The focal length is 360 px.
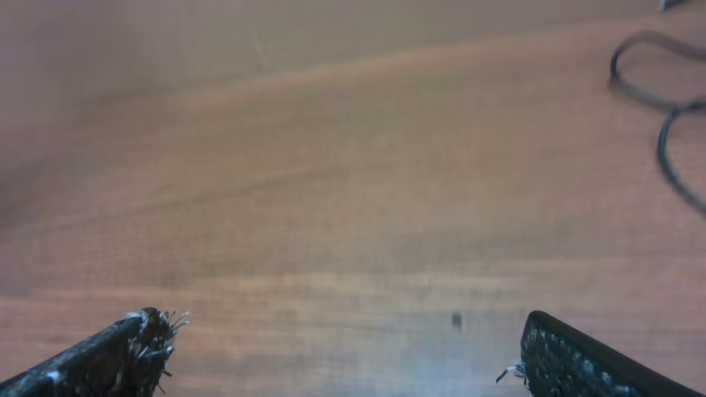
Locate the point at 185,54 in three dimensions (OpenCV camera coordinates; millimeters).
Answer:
(-246, -214, 535)

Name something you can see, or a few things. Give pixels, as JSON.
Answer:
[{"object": "cables", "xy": [662, 156]}]

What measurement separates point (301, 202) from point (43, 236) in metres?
0.258

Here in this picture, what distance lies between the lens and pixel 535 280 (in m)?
0.214

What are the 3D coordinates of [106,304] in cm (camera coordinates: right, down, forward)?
(-18.1, 8.1, 26.3)

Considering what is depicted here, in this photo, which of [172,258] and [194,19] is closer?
[172,258]

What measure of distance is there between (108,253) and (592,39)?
568 millimetres

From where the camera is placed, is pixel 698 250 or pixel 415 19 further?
pixel 415 19

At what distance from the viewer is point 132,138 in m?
0.460

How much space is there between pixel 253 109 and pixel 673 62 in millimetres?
460

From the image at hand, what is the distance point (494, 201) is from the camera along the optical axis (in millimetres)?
267

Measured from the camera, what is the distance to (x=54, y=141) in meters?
0.500

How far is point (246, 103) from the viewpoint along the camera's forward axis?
47.4 centimetres

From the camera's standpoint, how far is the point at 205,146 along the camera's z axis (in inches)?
16.12

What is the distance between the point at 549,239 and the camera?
23.3 centimetres

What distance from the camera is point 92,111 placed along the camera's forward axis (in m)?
0.555

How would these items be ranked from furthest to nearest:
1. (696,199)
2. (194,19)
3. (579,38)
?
(194,19)
(579,38)
(696,199)

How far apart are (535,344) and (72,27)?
0.685m
